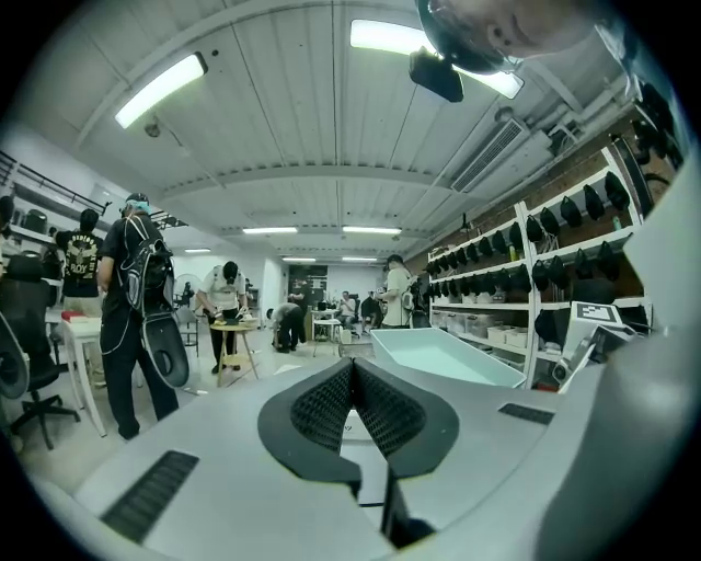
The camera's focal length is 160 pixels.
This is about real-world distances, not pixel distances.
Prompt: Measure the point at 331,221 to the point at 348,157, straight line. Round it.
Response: It comes to 2.2 metres.

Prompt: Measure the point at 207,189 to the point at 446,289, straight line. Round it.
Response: It comes to 4.5 metres.

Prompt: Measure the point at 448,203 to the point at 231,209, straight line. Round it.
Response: It comes to 4.9 metres.

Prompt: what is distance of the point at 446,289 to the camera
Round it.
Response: About 2.7 metres from the camera.

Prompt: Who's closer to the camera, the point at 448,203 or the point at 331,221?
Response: The point at 448,203, I think.

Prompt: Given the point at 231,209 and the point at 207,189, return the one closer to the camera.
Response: The point at 207,189, I think.

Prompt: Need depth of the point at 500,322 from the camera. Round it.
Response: The point at 500,322 sits about 1.8 metres away.

